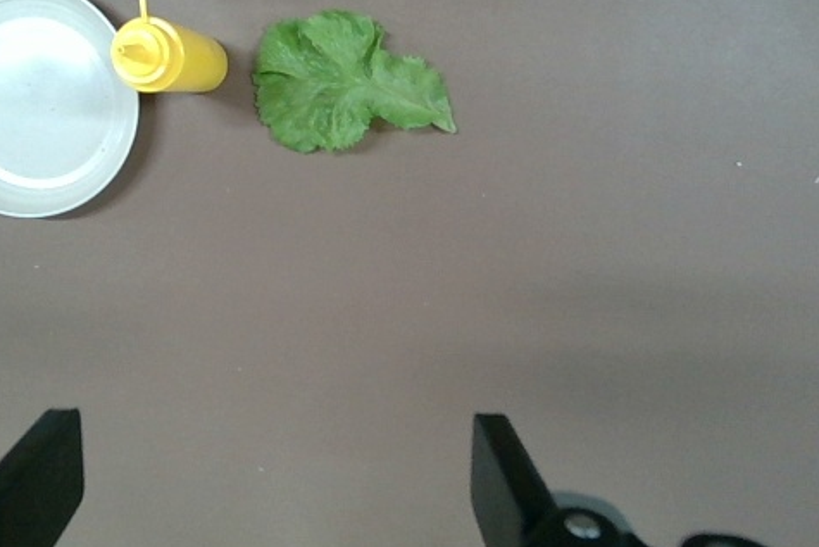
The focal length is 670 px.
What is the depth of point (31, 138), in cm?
57.2
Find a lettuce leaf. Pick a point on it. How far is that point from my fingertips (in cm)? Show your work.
Where the fingertips would meet: pixel (282, 429), depth ≈ 16.4 cm
Lettuce leaf: pixel (328, 78), depth ≈ 54.6 cm
Ahead = object depth − fingertip depth = 54.6 − 16.4 = 38.2 cm
Right of the fingertips ≈ 1.2 cm
Down from the fingertips ≈ -14.7 cm
Distance = √(ahead² + right² + down²) = √(38.2² + 1.2² + (-14.7)²) = 40.9 cm
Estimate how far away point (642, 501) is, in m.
0.586
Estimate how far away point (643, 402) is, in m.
0.575
